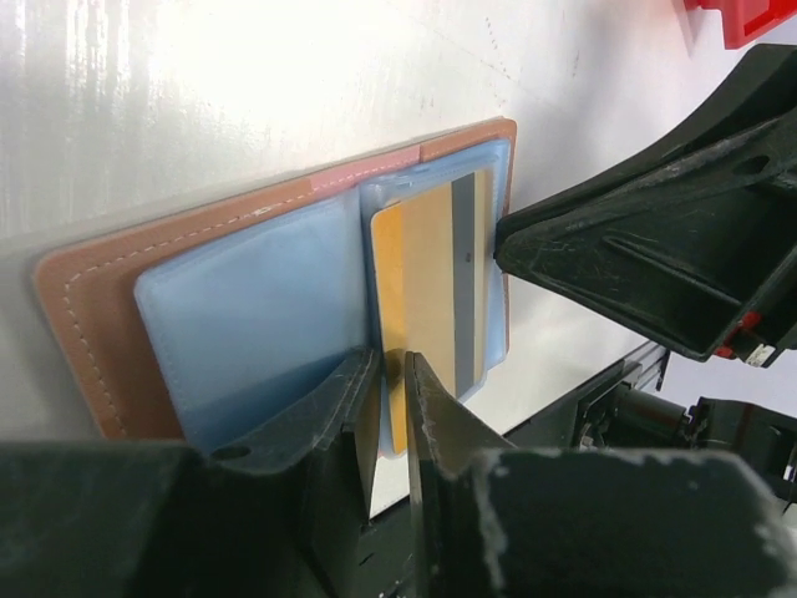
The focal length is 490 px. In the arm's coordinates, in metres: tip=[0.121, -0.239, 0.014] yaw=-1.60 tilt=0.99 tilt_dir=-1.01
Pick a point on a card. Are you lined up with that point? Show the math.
Card: at (430, 237)
Going straight down, the gripper lands at: (388, 356)
Offset right in the image ~ 0.019 m
Offset up in the image ~ 0.034 m
Image right, in the arm's axes = (cos(yaw), sin(yaw)) = (cos(-1.60), sin(-1.60)) = (-0.029, -1.000)
Image up, in the arm's axes = (-sin(yaw), cos(yaw)) = (1.000, -0.029)
Move = offset right * image right + offset up * image up = 0.019 * (-0.029, -1.000) + 0.034 * (1.000, -0.029) = (0.033, -0.020) m
New position = tip + move = (0.121, -0.239) + (0.033, -0.020) = (0.154, -0.259) m
Length of the move = sqrt(0.033**2 + (-0.020)**2) = 0.039 m
Lined up (within 0.02 m)? 0.039 >= 0.02, so no
